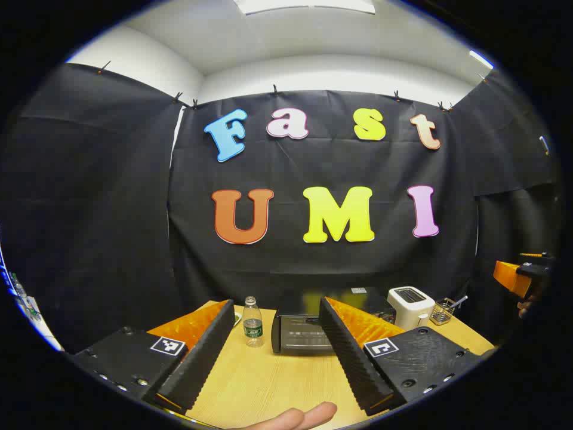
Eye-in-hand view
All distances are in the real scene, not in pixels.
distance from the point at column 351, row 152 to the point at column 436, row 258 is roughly 32.5 in
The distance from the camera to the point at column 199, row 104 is 40.5 in.
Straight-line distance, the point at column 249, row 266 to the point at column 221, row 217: 12.3 in.
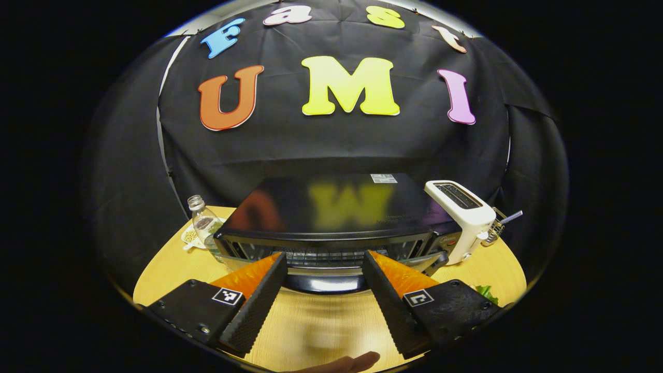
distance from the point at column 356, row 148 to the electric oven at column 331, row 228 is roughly 18.0 in
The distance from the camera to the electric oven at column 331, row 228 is 7.2 in.
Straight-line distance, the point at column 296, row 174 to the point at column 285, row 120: 9.0 in.
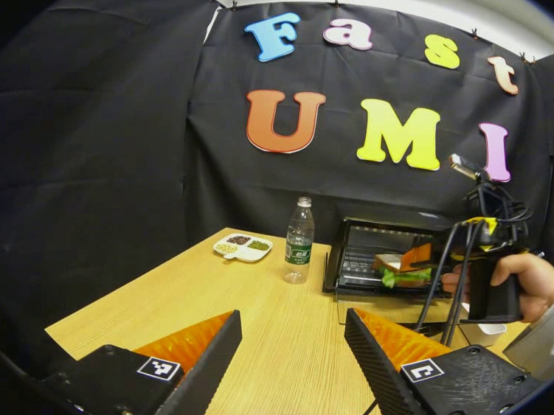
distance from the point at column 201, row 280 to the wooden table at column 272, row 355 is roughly 10.6 in
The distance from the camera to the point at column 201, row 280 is 19.2 in.
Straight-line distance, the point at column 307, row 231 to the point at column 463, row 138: 34.0 in.
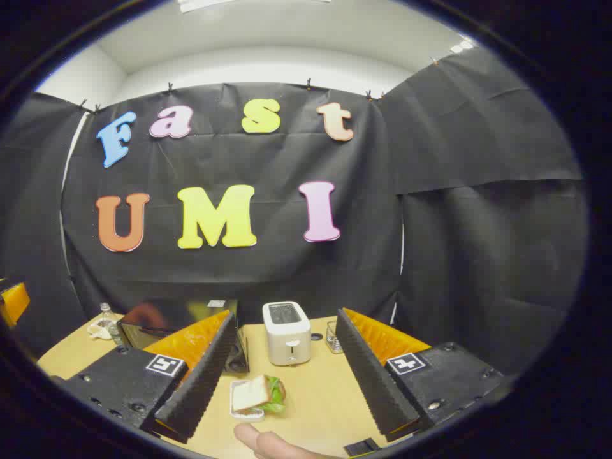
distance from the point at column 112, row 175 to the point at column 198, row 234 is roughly 23.6 in
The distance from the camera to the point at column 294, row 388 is 15.5 in.
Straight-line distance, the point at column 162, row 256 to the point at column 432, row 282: 49.5 in.
